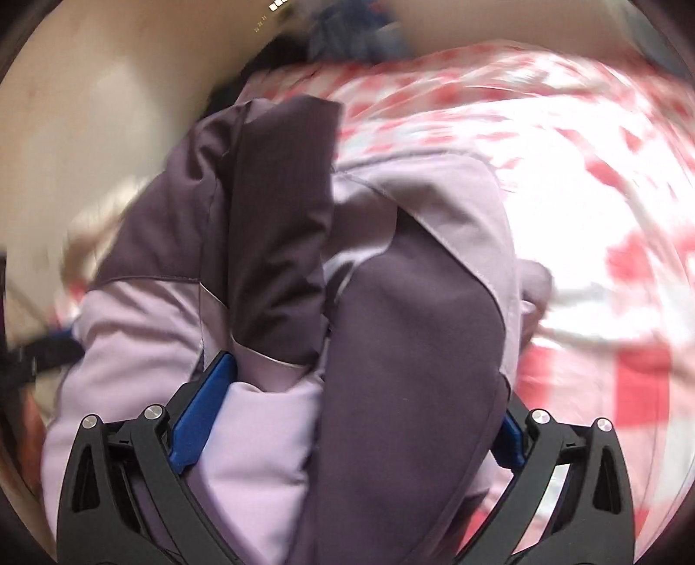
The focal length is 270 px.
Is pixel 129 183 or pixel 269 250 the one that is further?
pixel 129 183

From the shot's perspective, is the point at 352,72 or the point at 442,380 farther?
the point at 352,72

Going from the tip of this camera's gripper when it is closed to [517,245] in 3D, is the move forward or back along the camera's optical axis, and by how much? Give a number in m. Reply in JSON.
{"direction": "forward", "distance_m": 0.046}

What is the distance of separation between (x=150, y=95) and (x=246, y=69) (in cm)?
37.5

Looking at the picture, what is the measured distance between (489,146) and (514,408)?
12.90 inches

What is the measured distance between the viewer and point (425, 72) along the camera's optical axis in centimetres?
48.9

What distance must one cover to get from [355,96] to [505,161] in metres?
0.451

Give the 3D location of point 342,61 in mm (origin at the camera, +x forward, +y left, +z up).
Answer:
(677, 4, 741)

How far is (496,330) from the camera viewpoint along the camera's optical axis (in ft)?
0.237

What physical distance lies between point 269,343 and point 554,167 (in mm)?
309

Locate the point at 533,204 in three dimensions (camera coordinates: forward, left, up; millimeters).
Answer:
(190, -171, 70)

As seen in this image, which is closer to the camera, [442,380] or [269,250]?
[442,380]

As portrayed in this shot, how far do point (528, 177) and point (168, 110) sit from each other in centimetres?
108.6

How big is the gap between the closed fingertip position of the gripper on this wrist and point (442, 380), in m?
0.066

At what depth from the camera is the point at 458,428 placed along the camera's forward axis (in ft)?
0.205

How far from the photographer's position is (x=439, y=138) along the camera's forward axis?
0.341 metres

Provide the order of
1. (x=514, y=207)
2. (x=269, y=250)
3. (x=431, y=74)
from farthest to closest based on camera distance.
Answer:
(x=431, y=74) > (x=514, y=207) > (x=269, y=250)

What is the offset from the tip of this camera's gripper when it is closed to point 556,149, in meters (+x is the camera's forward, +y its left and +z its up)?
(0.082, -0.250, 0.192)

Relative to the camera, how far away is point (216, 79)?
78.3cm

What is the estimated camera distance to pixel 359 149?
425 millimetres

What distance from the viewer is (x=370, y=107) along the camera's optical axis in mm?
500

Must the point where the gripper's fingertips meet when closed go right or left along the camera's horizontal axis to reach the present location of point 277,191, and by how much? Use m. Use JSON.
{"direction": "left", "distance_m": 0.026}

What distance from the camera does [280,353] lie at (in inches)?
3.74

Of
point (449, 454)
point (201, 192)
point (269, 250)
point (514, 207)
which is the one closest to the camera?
point (449, 454)

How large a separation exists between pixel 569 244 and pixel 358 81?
24.82 inches

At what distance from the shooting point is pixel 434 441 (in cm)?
6.3

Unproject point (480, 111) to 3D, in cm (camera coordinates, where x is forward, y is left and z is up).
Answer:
(34.3, -23.1, 28.9)
